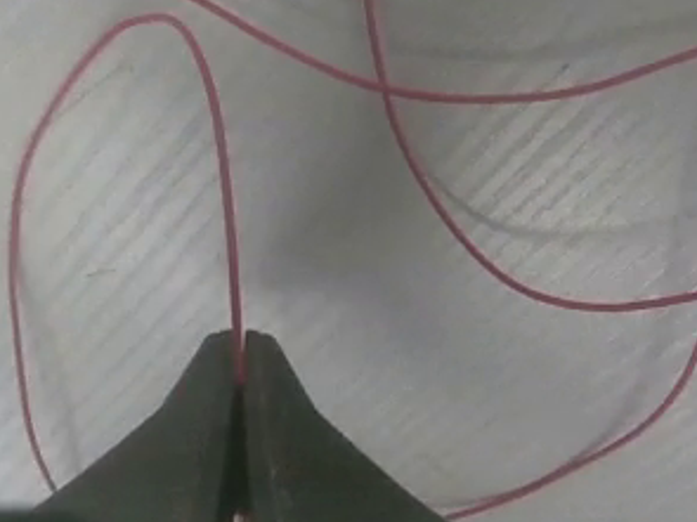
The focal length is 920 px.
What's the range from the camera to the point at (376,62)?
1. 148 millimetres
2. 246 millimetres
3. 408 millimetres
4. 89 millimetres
1. 148 millimetres
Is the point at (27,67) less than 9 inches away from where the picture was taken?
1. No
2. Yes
2. Yes
